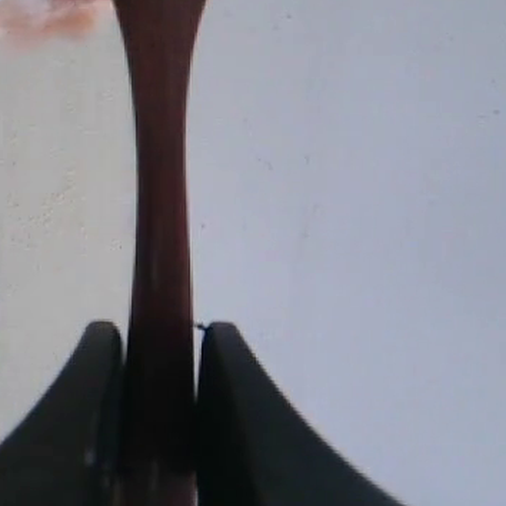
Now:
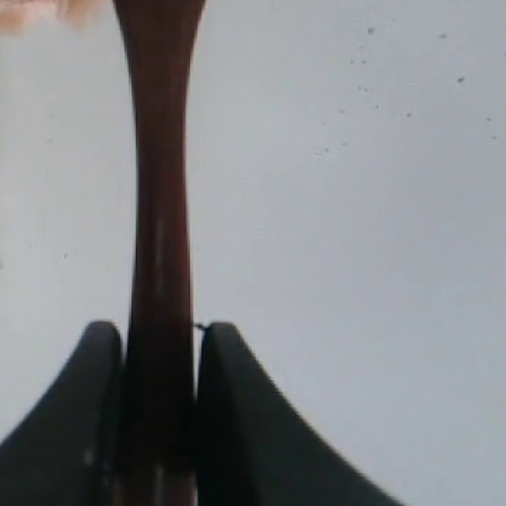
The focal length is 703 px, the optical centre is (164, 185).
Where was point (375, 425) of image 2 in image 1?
out of view
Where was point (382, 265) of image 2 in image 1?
out of view
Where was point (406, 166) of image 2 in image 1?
out of view
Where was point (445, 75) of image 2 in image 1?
out of view
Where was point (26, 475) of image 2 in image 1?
on the gripper
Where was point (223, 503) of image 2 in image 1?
on the gripper
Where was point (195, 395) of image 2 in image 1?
on the gripper
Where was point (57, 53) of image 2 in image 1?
hidden
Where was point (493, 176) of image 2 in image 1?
out of view
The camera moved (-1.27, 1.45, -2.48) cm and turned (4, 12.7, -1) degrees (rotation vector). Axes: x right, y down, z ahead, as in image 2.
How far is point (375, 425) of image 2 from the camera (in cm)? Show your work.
Same point in image 1: out of view, so can't triangulate
Estimated depth ~ 56.4 cm
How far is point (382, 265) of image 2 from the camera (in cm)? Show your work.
Same point in image 1: out of view, so can't triangulate
Estimated depth ~ 53.4 cm
